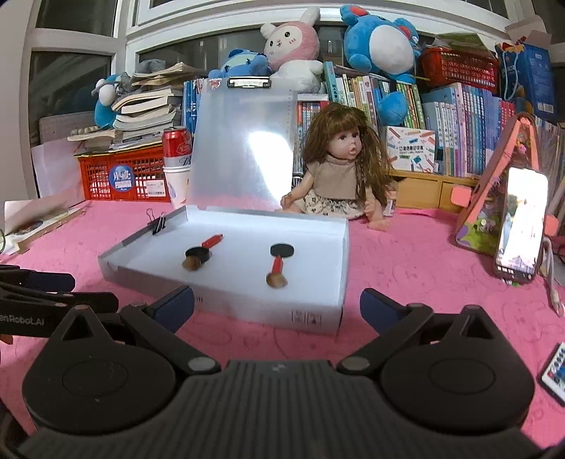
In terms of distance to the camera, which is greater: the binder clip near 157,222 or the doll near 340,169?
doll
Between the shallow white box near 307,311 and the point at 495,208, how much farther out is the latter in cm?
10.7
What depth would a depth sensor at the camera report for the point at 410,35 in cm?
52.5
